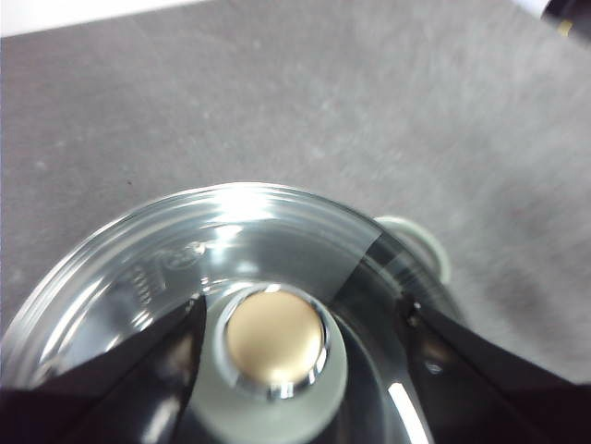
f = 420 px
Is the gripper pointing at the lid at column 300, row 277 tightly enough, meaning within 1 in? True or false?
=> False
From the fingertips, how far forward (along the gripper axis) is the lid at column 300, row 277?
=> 14.3 cm
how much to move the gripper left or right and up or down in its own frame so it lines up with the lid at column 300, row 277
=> 0.1 cm left, then 6.5 cm down
